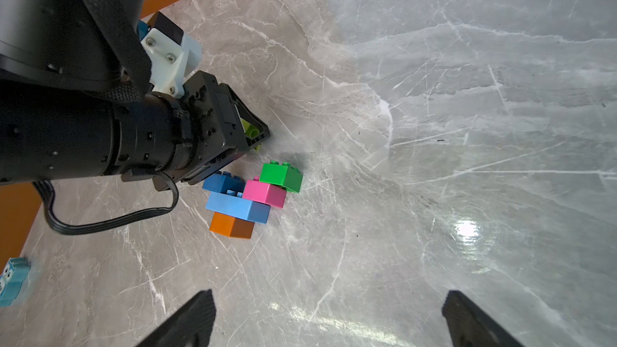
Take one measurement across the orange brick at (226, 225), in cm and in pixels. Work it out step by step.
Physical size ~ 4.3 cm
Edges: (211, 221), (251, 232)
Apparent size = sqrt((251 - 211)**2 + (232 - 221)**2) = 41 px
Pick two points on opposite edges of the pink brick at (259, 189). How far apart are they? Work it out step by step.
Physical size ~ 4.4 cm
Edges: (245, 185), (285, 197)
Apparent size = sqrt((285 - 245)**2 + (197 - 185)**2) = 42 px
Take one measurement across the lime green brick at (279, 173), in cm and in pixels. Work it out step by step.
Physical size ~ 4.3 cm
Edges: (262, 168), (301, 181)
Apparent size = sqrt((301 - 262)**2 + (181 - 168)**2) = 41 px
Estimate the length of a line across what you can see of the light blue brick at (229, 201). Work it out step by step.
Physical size ~ 6.9 cm
Edges: (209, 196), (268, 213)
Apparent size = sqrt((268 - 209)**2 + (213 - 196)**2) = 61 px
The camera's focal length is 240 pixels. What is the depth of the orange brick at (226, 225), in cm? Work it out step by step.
Distance = focal length * physical size / apparent size = 240 * 4.3 / 41 = 25.2 cm
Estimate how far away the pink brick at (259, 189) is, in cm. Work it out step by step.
Distance = focal length * physical size / apparent size = 240 * 4.4 / 42 = 25.1 cm
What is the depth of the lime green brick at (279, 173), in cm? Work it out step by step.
Distance = focal length * physical size / apparent size = 240 * 4.3 / 41 = 25.2 cm
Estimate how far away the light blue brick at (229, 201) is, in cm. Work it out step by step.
Distance = focal length * physical size / apparent size = 240 * 6.9 / 61 = 27.1 cm
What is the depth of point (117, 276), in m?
0.34
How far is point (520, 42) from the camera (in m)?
0.22
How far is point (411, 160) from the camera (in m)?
0.22
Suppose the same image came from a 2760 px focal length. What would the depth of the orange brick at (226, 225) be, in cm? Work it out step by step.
Distance = focal length * physical size / apparent size = 2760 * 4.3 / 41 = 289.5 cm
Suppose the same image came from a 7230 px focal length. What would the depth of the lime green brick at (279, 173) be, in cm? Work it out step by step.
Distance = focal length * physical size / apparent size = 7230 * 4.3 / 41 = 758.3 cm
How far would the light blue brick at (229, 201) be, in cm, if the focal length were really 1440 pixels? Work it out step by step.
Distance = focal length * physical size / apparent size = 1440 * 6.9 / 61 = 162.9 cm
